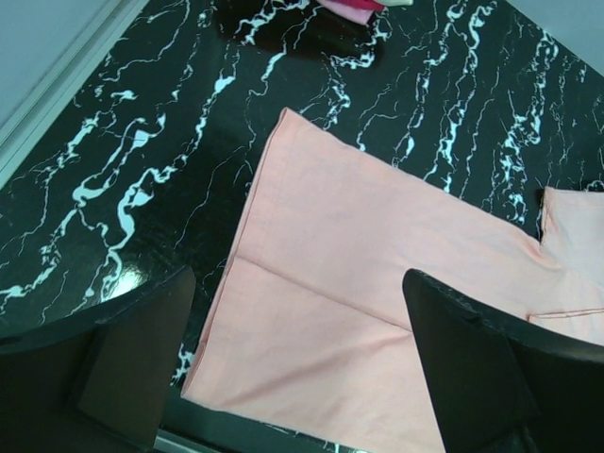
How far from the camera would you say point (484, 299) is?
About 17.9 inches.
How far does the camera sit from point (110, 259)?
Maybe 13.4 inches.
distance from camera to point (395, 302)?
Approximately 16.6 inches.
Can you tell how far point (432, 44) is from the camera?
That's 20.4 inches.
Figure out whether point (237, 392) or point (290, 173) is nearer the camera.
It looks like point (237, 392) is nearer.
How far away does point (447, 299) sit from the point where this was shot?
Maybe 4.2 inches.
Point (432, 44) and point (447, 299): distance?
Roughly 20.4 inches.
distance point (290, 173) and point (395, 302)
About 7.5 inches.
